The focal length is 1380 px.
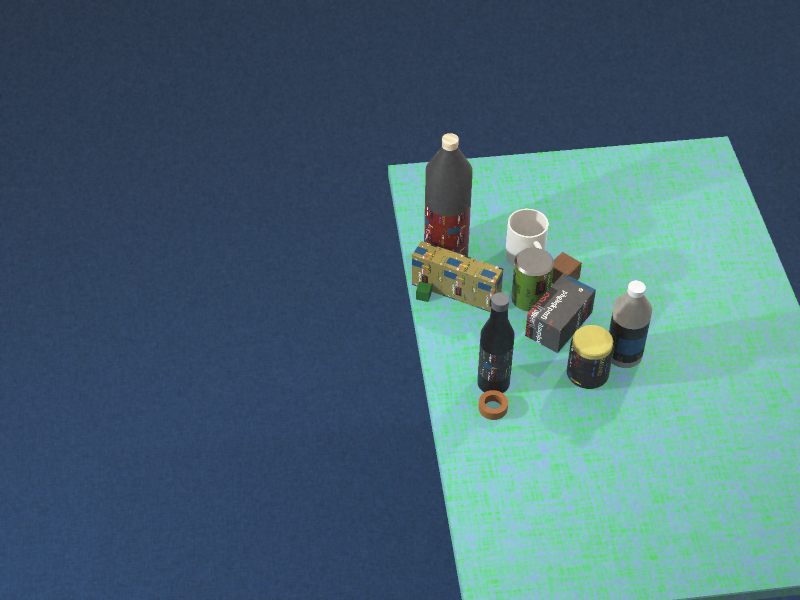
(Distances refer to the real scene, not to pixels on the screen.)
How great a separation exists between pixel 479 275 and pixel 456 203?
0.14 meters

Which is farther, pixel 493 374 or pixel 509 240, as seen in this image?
pixel 509 240

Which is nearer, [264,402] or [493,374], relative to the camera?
[493,374]

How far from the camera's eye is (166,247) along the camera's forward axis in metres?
3.84

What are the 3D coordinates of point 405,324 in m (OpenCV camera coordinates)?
(0.015, 0.065, 3.650)

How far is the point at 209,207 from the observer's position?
12.928 ft

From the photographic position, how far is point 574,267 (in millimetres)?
2662

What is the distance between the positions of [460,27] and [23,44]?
1.41m

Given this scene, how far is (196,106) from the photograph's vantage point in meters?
4.23

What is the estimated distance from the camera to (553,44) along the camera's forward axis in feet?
14.55

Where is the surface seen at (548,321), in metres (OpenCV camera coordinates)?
(0.274, 0.040, 2.544)

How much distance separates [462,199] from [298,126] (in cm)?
168.3

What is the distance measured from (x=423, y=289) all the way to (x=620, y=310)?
1.307ft

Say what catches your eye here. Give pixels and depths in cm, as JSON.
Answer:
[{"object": "box", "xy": [456, 275], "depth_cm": 261.4}, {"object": "block", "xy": [423, 291], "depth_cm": 264.9}]

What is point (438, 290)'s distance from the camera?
2.67 meters

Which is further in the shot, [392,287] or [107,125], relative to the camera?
[107,125]

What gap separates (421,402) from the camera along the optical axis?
347.8 centimetres

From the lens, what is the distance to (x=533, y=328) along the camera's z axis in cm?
257.6
